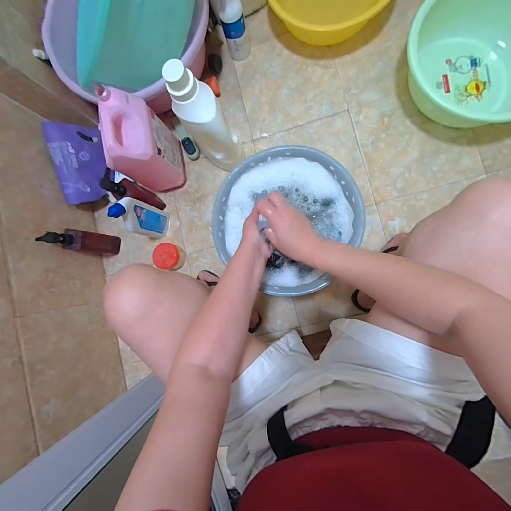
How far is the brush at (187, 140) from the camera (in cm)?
70.5
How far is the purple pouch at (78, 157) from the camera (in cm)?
64.5
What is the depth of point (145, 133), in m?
0.57
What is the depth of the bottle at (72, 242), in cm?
61.7
